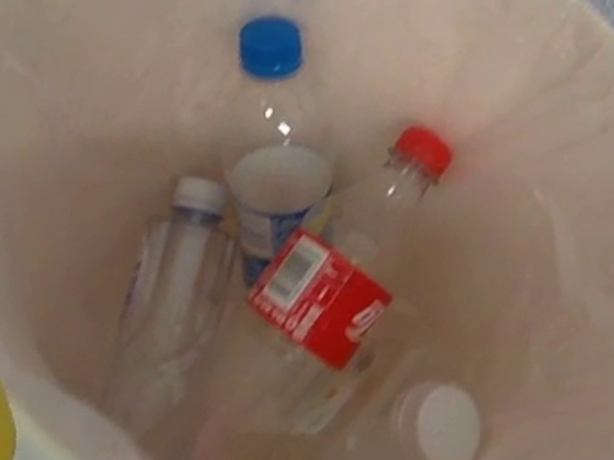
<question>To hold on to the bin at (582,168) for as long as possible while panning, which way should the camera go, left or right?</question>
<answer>Right.</answer>
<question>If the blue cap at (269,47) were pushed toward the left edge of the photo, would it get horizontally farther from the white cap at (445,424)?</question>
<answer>Yes.</answer>
